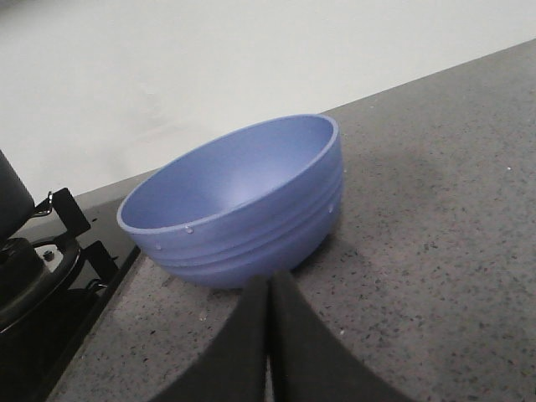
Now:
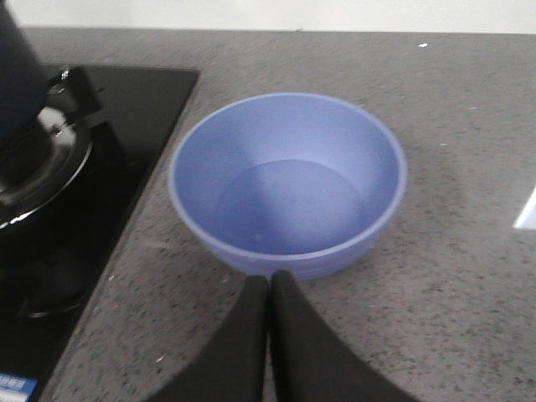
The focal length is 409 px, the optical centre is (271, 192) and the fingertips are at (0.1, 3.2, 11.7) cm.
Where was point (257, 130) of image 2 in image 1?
[214, 174]
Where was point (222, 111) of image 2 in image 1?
[172, 163]
